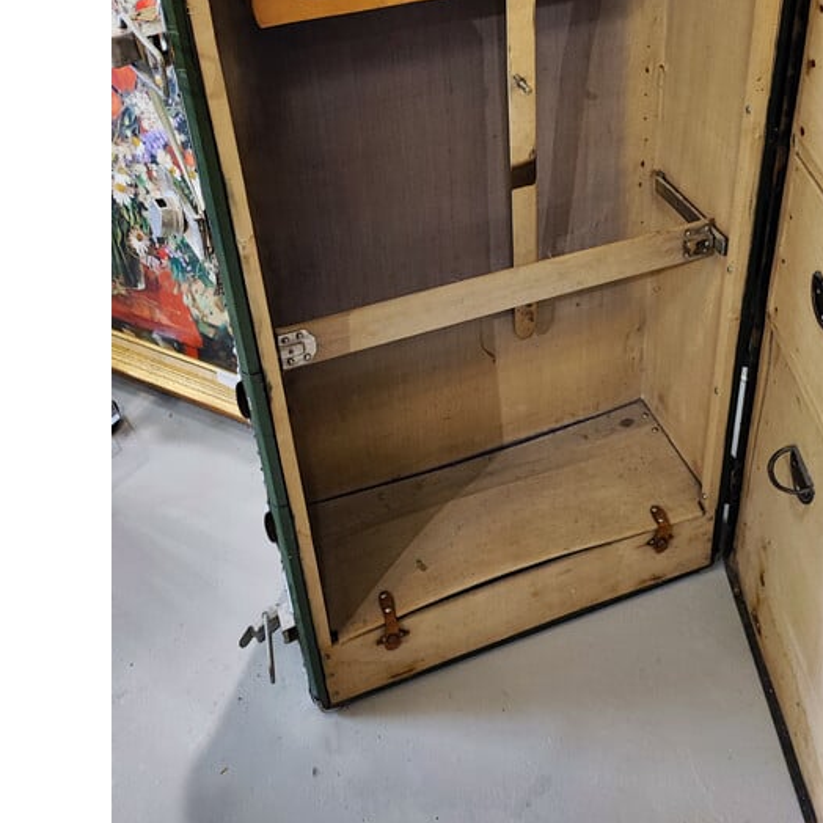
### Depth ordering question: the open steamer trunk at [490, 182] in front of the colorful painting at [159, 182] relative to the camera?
Yes

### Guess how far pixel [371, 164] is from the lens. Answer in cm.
154.1 cm

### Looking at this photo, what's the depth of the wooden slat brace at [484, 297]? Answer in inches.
59.7 in

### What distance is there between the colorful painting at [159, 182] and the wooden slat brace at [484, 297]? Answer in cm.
62.2 cm

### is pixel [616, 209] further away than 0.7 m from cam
Yes

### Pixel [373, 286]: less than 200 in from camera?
Yes

